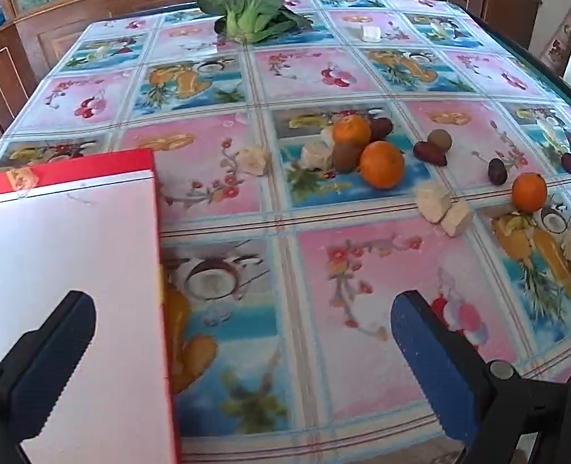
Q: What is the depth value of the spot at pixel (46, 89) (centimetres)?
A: About 34.4 centimetres.
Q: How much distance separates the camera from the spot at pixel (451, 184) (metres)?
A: I'd say 0.274 metres.
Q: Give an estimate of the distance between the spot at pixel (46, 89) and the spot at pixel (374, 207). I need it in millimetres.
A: ~412 millimetres
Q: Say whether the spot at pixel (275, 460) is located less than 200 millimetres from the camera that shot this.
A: Yep
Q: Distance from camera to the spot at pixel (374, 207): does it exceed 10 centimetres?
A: Yep
